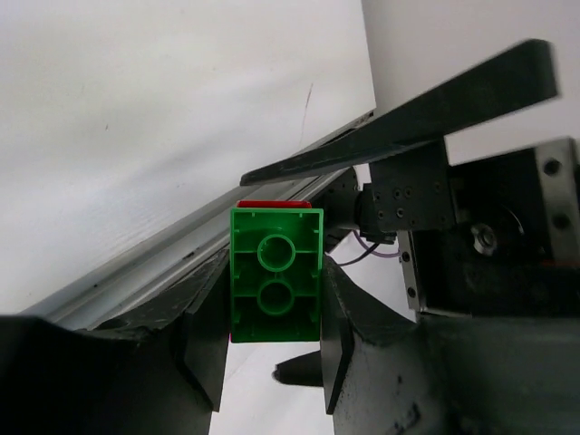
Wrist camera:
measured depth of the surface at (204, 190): 40.5 centimetres.
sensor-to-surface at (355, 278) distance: 70.7 centimetres.
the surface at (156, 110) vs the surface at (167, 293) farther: The surface at (156, 110).
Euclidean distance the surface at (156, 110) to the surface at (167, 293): 30.0 centimetres.
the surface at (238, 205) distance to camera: 12.9 centimetres.
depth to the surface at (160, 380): 6.4 centimetres.
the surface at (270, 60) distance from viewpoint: 47.4 centimetres.
